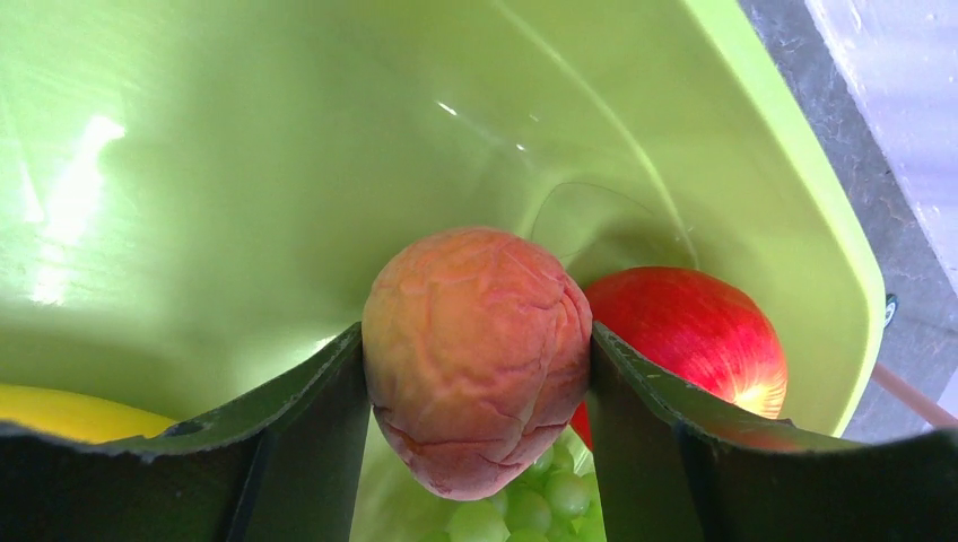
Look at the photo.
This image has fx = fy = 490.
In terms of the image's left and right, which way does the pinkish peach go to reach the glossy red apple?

right

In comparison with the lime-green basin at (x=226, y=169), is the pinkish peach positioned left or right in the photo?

right

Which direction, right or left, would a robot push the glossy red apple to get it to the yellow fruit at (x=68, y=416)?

left

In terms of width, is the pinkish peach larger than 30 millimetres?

yes

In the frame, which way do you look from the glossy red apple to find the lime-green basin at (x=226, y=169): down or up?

up

